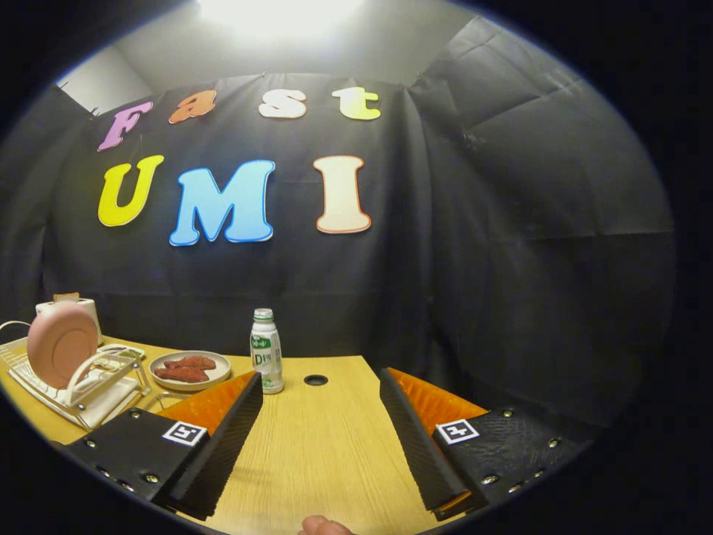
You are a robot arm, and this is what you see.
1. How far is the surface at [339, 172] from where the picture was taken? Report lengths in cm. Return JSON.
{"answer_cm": 71.7}
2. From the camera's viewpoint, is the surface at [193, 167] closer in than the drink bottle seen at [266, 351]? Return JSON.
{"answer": false}
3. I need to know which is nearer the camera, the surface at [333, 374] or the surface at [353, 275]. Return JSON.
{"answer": "surface at [333, 374]"}
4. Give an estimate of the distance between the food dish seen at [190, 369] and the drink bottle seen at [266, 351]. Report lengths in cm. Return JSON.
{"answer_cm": 22.4}
